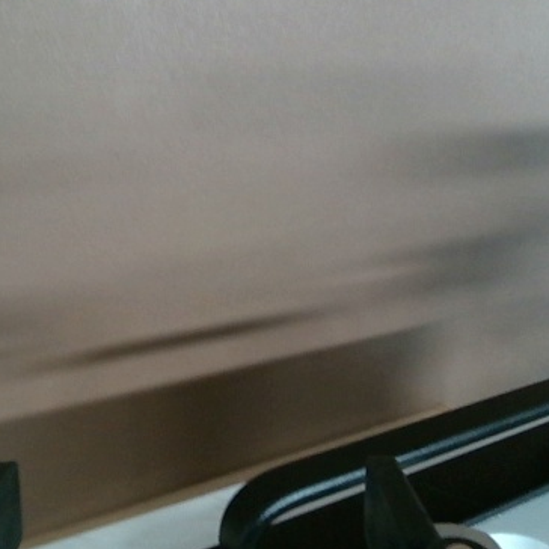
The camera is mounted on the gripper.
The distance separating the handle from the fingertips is 3 inches.
